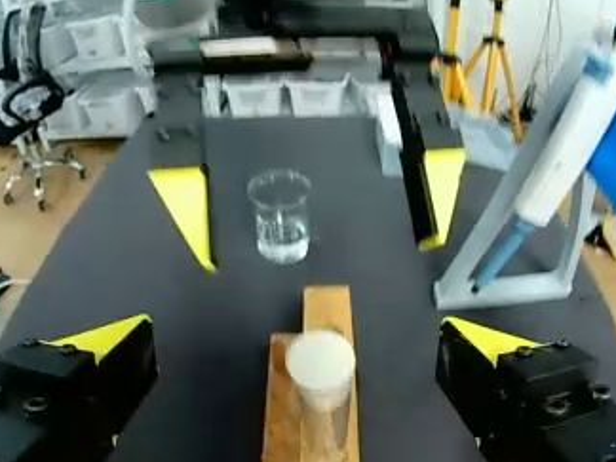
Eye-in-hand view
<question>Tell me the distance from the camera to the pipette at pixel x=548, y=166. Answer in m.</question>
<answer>0.218</answer>
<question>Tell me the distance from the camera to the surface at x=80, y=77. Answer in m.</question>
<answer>2.114</answer>
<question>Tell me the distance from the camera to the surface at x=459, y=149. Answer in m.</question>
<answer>0.157</answer>
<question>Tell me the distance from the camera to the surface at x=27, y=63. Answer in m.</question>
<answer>1.489</answer>
